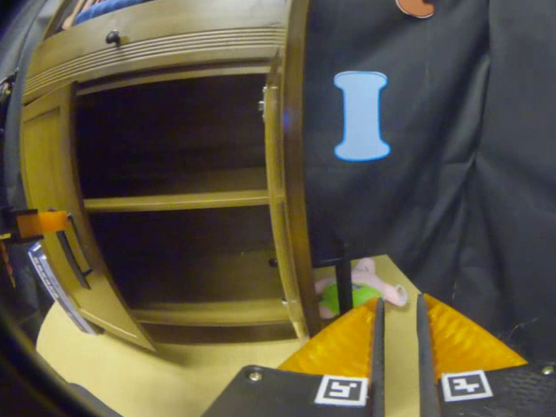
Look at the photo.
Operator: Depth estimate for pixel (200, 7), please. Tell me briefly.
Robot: 330 millimeters or so.
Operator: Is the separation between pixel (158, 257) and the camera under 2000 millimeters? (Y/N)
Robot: Y.
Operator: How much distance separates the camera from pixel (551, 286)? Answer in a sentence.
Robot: Its depth is about 514 millimeters.
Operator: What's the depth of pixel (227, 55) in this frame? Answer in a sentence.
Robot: The depth is 353 millimeters.
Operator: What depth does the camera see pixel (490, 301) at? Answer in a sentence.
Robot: It's about 882 millimeters away.
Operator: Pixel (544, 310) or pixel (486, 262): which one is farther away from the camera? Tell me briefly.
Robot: Pixel (486, 262).
